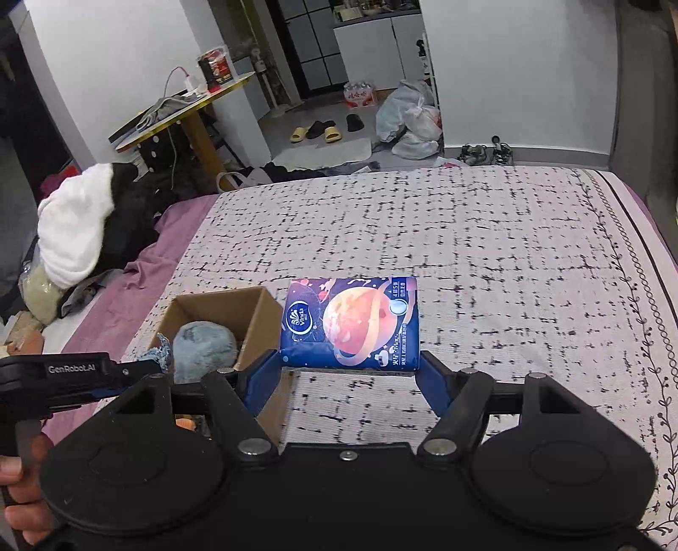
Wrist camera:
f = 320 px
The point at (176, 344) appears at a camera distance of 0.315 metres.
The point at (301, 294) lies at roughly 0.150 metres from the camera.
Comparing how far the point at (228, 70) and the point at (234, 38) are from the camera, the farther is the point at (234, 38).
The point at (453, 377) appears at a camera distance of 0.097 metres.
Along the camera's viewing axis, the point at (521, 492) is 0.038 metres out.
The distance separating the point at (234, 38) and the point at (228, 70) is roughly 2.154 metres.
